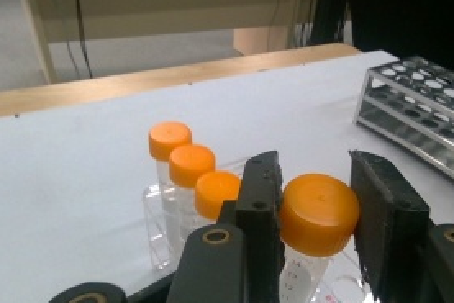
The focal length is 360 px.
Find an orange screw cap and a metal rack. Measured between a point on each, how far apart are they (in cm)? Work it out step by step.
Orange screw cap: at (192, 158), depth ≈ 16.0 cm
Metal rack: at (441, 115), depth ≈ 37.6 cm
Offset across the image ≈ 21.9 cm
Depth offset = 37.6 − 16.0 = 21.6 cm
Total distance = √(offset across the image² + depth offset²) = √(21.9² + 21.6²) = 30.8 cm
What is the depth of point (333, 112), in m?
0.468
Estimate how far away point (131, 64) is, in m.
2.024
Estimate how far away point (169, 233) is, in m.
0.199
